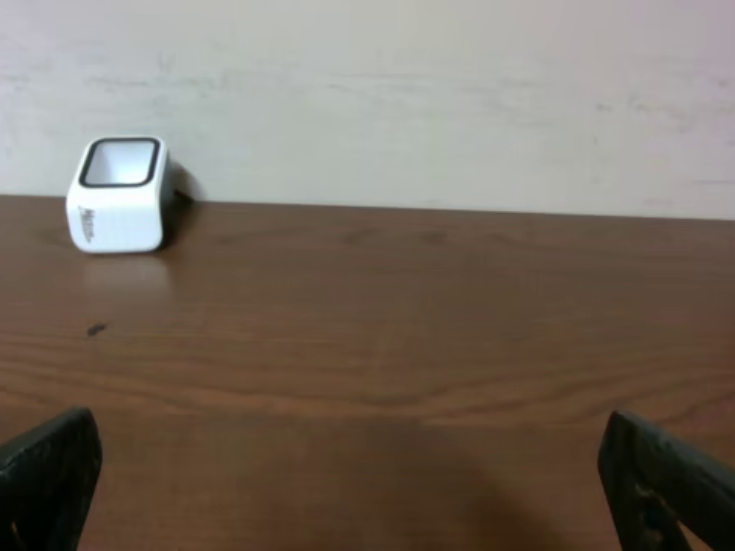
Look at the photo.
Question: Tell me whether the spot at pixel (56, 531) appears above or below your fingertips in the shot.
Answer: below

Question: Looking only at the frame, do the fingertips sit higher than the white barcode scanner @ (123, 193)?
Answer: no

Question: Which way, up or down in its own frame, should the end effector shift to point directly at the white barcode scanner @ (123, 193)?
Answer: down

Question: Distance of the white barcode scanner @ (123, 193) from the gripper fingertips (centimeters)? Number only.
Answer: 44.7

